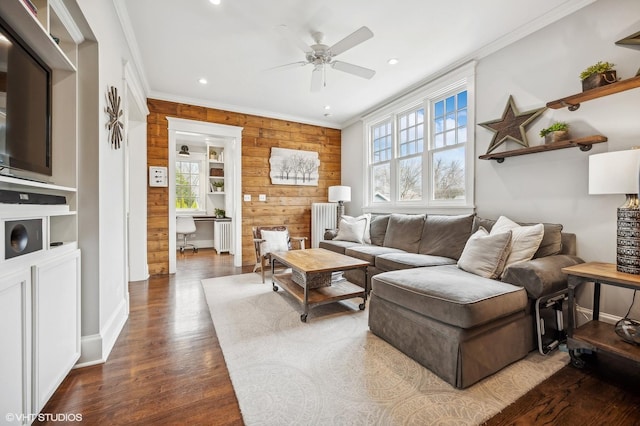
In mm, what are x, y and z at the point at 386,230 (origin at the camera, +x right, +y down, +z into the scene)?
(1003, 264, 4180)

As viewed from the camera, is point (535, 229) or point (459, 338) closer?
point (459, 338)

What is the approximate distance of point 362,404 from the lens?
1.46m

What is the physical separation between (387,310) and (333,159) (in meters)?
4.12

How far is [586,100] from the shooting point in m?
2.27

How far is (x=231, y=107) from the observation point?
4711 millimetres

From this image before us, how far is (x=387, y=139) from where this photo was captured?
475 cm

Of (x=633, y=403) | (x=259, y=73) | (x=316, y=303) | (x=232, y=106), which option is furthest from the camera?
(x=232, y=106)

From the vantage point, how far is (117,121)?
2303mm

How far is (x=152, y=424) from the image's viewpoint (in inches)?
52.5

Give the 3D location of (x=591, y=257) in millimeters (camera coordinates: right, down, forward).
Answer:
(2268, 372, 2314)

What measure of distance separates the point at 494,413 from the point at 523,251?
1342mm

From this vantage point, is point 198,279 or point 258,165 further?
point 258,165

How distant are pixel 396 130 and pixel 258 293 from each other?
3.25 meters

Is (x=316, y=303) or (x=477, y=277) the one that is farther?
(x=316, y=303)

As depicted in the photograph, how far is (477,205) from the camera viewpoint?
328 cm

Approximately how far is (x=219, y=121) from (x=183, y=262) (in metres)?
2.67

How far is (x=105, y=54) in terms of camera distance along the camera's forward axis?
2.05 metres

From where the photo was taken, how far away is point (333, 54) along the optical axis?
2707 mm

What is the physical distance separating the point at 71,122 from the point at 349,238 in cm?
345

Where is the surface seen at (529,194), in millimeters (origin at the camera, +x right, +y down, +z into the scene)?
(2094, -185, 2770)

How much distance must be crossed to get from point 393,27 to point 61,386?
3713mm

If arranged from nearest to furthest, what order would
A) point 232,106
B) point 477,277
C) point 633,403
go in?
point 633,403, point 477,277, point 232,106
